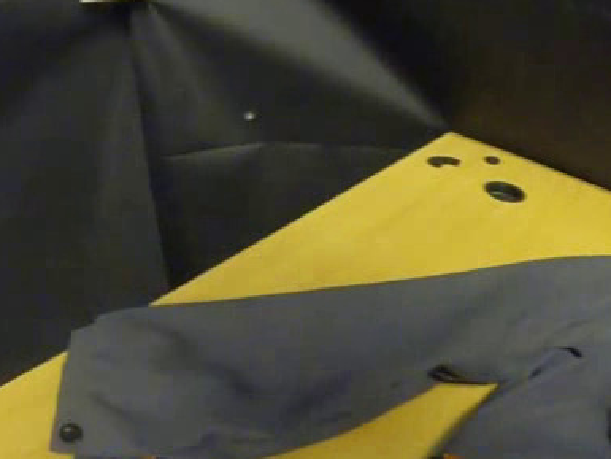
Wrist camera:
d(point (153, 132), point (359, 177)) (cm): 32.1
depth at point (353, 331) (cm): 36.2
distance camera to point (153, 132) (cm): 68.8
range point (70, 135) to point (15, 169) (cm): 9.0
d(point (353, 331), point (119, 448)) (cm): 18.8
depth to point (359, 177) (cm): 78.1
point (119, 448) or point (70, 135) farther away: point (70, 135)
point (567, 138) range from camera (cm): 59.6
